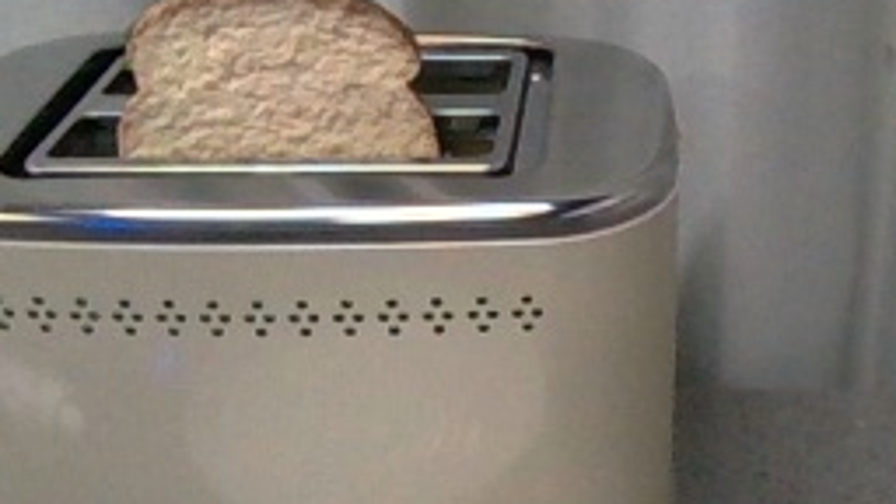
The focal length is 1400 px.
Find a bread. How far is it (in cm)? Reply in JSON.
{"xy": [257, 68], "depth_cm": 43.9}
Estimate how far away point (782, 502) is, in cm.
58.1
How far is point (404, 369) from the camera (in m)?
0.43
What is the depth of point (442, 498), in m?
0.46
